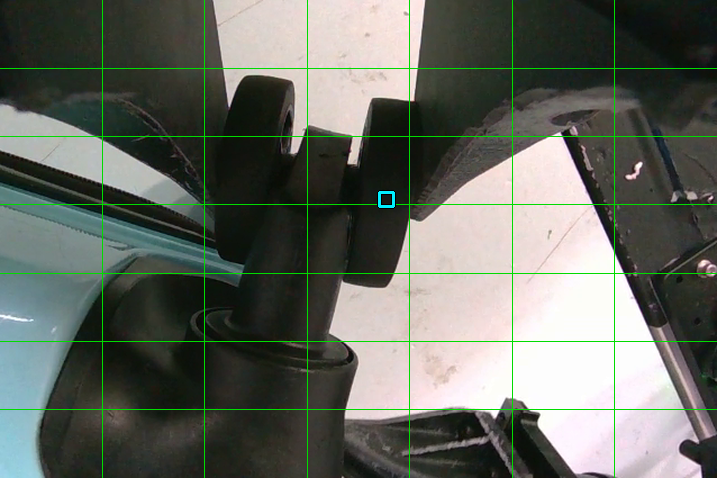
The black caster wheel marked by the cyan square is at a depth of 12 cm.
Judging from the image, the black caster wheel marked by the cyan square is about 5 cm long.
